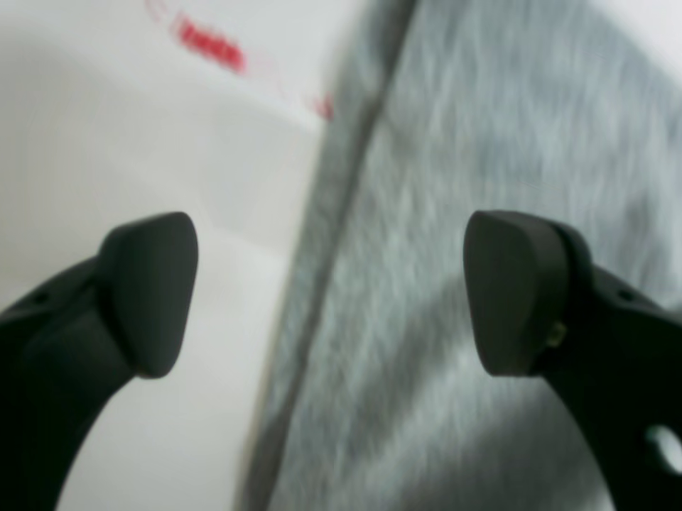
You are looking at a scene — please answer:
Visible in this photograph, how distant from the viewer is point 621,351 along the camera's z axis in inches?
2.50

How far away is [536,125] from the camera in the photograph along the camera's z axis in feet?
0.503

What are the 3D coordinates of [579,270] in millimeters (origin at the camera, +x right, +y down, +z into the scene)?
(43, 3, 70)

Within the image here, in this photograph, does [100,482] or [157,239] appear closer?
[157,239]

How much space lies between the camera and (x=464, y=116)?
0.147 m

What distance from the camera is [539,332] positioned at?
73mm

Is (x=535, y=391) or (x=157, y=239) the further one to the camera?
(x=535, y=391)

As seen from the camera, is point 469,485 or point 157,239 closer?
point 157,239

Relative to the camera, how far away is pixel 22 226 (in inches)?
4.49

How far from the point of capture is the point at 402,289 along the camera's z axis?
0.141 metres

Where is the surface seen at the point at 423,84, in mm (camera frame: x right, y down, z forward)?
(30, -63, 143)

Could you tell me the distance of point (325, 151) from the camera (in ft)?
0.443

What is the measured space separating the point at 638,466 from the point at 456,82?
13.1 centimetres

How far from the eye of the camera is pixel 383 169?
5.50 inches

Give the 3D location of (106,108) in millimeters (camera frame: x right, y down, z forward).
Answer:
(-72, -46, 119)

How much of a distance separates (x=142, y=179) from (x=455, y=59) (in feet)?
0.391

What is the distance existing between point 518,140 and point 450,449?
0.123m

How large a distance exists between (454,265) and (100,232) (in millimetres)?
121

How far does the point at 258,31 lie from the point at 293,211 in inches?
2.43

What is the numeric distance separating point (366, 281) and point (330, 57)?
0.080 meters

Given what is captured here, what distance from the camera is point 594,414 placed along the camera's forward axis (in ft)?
0.225
